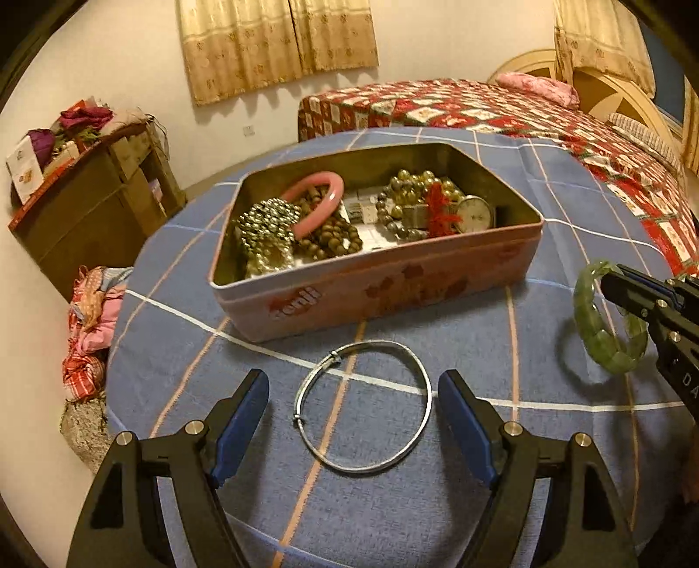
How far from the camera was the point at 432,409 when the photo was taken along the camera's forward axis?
0.389 feet

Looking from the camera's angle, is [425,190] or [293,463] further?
[425,190]

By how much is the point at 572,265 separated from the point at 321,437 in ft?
0.725

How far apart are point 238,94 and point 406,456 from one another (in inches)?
88.83

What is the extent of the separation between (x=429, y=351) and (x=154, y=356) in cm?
17.5

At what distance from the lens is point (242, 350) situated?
5.89 inches

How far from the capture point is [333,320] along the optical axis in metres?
0.150

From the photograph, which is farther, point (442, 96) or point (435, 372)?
point (442, 96)

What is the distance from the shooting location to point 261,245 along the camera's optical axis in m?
0.177

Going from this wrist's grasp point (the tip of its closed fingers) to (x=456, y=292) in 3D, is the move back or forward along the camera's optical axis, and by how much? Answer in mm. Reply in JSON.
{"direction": "forward", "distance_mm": 22}

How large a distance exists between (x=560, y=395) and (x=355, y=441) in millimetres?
112

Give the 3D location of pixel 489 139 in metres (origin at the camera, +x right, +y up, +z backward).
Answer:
(0.216, 0.253, -0.326)

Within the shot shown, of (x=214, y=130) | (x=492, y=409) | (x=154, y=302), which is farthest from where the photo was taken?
(x=214, y=130)

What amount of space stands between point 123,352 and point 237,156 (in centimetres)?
217.9

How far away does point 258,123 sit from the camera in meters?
1.685

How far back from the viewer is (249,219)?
17.4 cm

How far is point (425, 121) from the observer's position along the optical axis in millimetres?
505

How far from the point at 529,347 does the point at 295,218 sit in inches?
7.00

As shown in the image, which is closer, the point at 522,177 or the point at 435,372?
the point at 435,372

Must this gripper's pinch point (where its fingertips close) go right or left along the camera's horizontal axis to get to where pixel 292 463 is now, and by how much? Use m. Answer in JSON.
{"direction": "left", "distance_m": 0.027}

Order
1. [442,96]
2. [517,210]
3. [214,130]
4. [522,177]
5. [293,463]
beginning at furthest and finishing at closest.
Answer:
[214,130], [442,96], [522,177], [517,210], [293,463]

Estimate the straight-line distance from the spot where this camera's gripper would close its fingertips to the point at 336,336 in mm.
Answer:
27

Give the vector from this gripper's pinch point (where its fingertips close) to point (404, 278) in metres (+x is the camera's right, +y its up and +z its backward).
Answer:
(0.027, 0.047, -0.006)

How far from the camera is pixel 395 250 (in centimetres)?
12.2

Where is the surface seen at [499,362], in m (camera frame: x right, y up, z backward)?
(0.080, -0.033, -0.127)

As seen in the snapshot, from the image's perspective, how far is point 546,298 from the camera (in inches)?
5.88

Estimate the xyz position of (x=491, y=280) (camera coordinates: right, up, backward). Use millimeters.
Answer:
(87, 13, -151)
